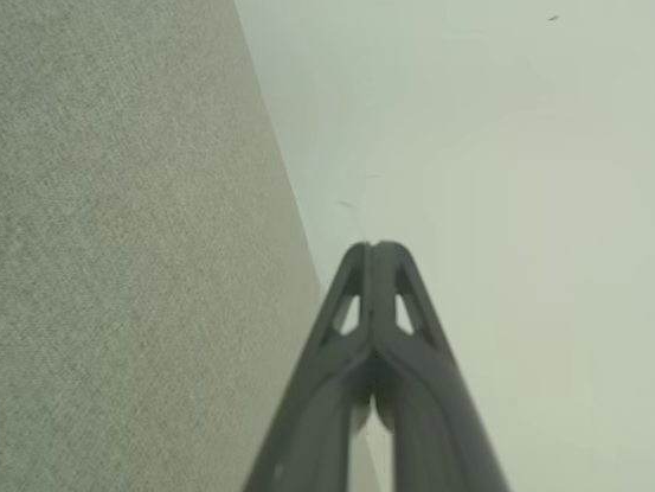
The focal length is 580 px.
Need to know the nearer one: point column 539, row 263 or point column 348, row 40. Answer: Point column 348, row 40, by the look of it.
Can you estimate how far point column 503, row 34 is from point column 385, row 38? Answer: Looks like 11.0 cm.
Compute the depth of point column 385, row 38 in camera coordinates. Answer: Estimated at 53.7 cm.
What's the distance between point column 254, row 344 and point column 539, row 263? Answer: It comes to 45.6 cm.
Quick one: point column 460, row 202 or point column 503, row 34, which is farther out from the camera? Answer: The farther one is point column 460, row 202.
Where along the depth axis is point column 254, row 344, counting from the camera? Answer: Maybe 30.1 cm.
